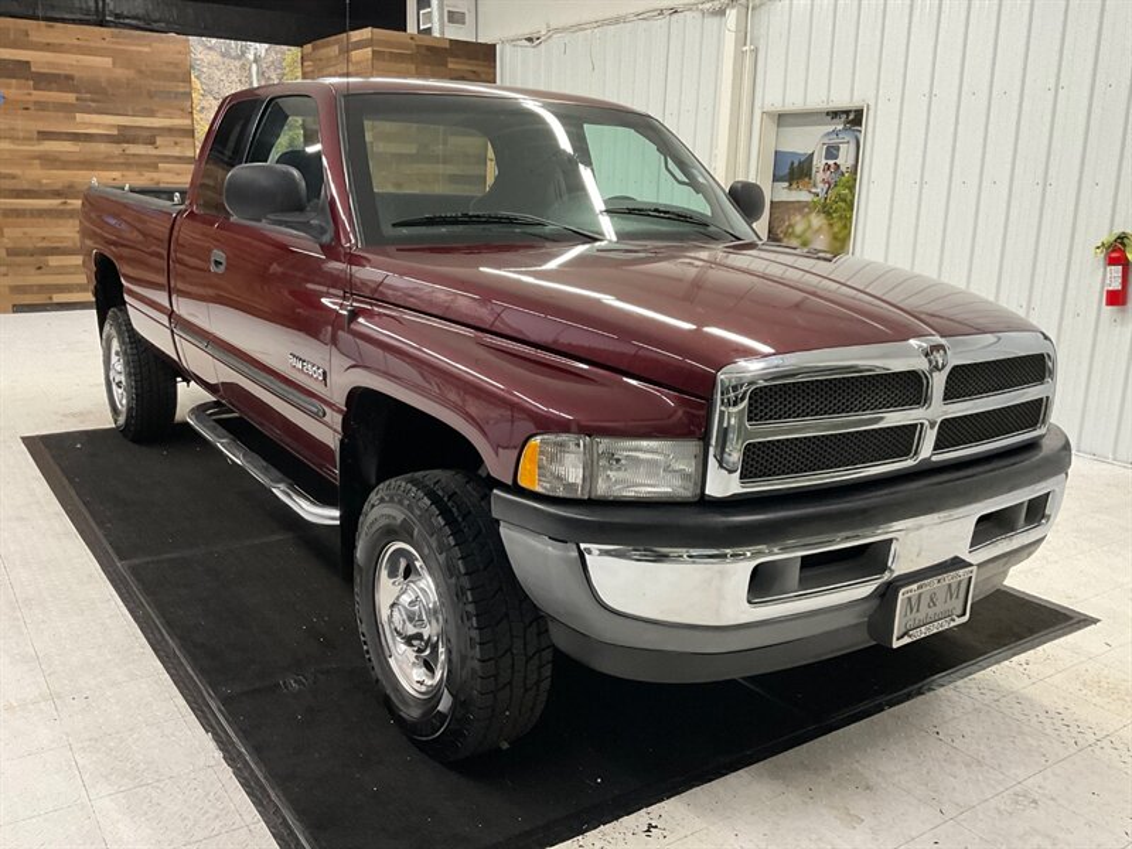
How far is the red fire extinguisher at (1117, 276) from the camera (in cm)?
518.8
